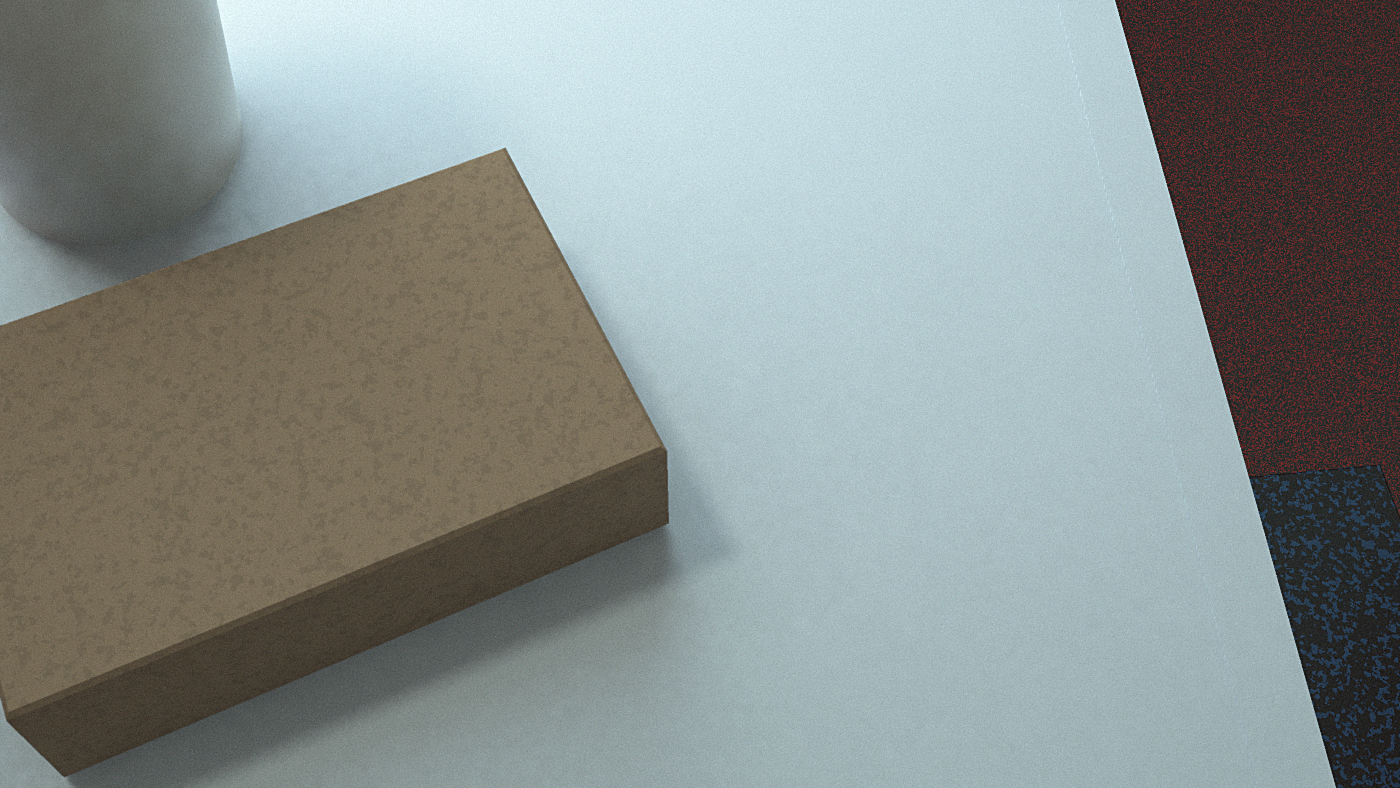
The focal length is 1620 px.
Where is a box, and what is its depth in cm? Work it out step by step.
Pixel: (301, 457)
Opposite edges: (198, 256), (363, 650)
Apparent size = sqrt((363 - 198)^2 + (650 - 256)^2) = 427 px
Actual size ≈ 7.0 cm
Distance = focal length * actual size / apparent size = 1620 * 7.0 / 427 = 26.6 cm
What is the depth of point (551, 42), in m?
0.323
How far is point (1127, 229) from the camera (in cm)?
29.9
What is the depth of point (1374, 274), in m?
2.000
